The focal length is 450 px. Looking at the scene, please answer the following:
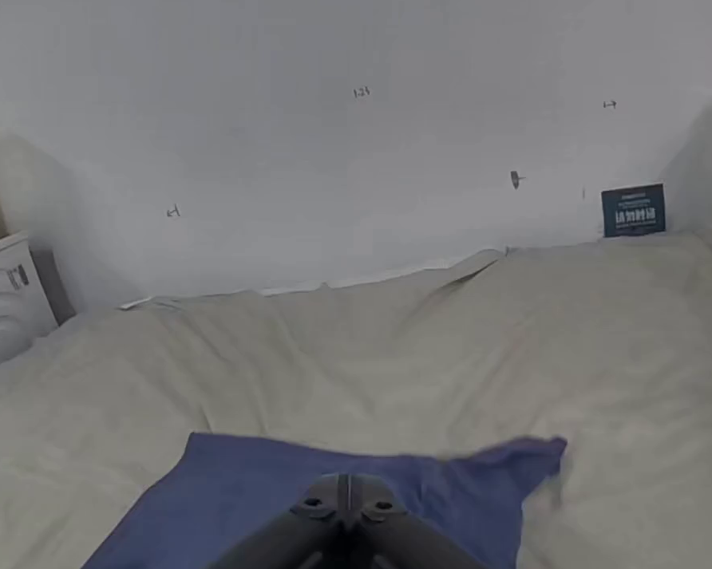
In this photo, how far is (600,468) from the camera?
15.68 inches

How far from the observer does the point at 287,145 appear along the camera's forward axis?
45.85 inches

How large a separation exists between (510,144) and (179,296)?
109.7 cm

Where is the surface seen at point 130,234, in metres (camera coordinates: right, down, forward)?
(-0.744, -0.165, 1.374)

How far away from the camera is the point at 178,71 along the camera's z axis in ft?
3.755

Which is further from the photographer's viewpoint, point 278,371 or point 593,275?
point 593,275

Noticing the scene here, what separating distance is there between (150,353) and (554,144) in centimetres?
107.0

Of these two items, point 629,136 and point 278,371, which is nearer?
point 278,371

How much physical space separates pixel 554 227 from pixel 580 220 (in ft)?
0.241

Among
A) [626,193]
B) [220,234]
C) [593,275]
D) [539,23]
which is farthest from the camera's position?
[220,234]

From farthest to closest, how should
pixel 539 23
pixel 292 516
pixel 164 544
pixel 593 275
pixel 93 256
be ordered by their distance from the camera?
1. pixel 93 256
2. pixel 539 23
3. pixel 593 275
4. pixel 164 544
5. pixel 292 516

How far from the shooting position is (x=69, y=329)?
1.228 meters

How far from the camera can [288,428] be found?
0.586 m

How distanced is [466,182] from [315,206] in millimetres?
404

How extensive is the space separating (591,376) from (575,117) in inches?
28.87

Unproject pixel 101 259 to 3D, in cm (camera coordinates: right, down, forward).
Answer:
(-89.7, -8.6, 144.0)

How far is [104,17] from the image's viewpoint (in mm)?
1116

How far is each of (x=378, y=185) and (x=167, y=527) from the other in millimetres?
934

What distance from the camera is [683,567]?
0.270 m

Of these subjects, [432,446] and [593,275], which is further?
[593,275]

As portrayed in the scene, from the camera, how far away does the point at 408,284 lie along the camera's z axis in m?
1.013

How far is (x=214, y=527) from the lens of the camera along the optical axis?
1.422 ft

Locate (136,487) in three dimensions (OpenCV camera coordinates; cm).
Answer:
(-28.6, 26.7, 51.3)
